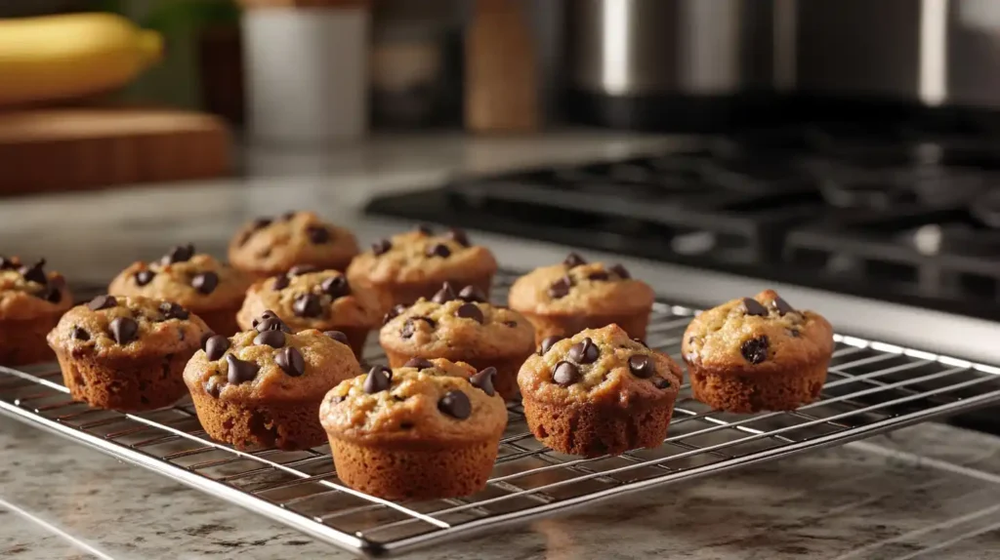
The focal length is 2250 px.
1. width of the mini muffin at (416, 429)? A rough figure will do. Write numbers in words.
five centimetres
2. If you measured straight from the golden brown muffin top at (416, 404) to the muffin base at (414, 469) with a ruler, what would you get? A rough figure will do. Write numbers in words.
two centimetres
3. what length is the golden brown muffin top at (416, 404)
A rough figure will do. Write numbers in words.
five centimetres
4. How long would the muffin base at (414, 469) be if I held it up to a ruler? A rough figure will do. Write numbers in words.
five centimetres
